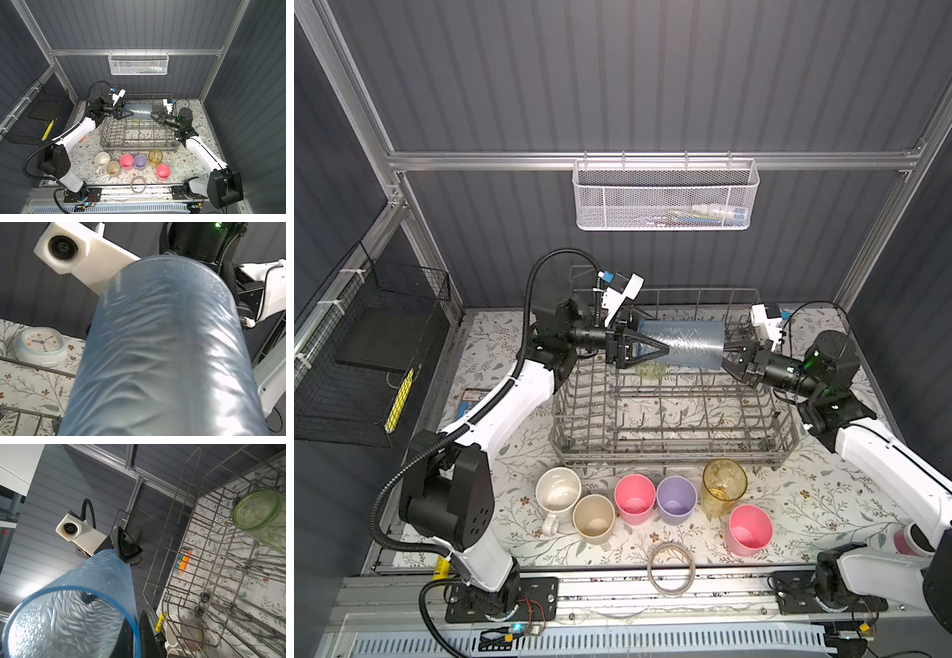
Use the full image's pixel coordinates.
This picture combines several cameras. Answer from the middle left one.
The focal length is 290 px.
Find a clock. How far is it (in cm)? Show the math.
Position in the image: (40, 345)
Endpoints: (11, 339), (67, 351)
Span in the image = sqrt((67 - 11)^2 + (351 - 339)^2) = 57 px
Real span: about 11.4 cm
Depth = focal length * real span / span in the image = 290 * 11.4 / 57 = 58.0 cm
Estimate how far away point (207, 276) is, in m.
0.14
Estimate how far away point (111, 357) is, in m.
0.10
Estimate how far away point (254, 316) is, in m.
0.35
